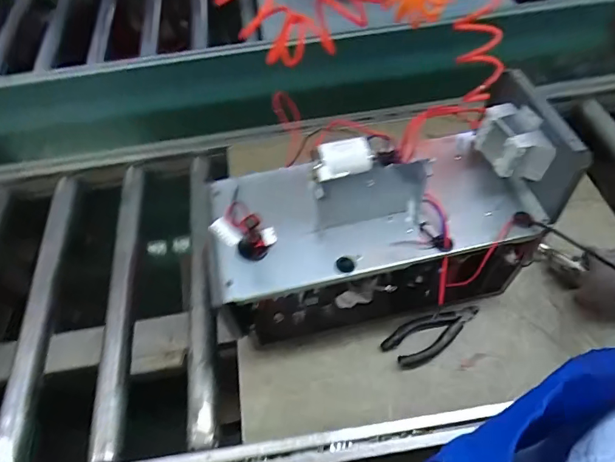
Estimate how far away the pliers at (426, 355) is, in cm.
65.4
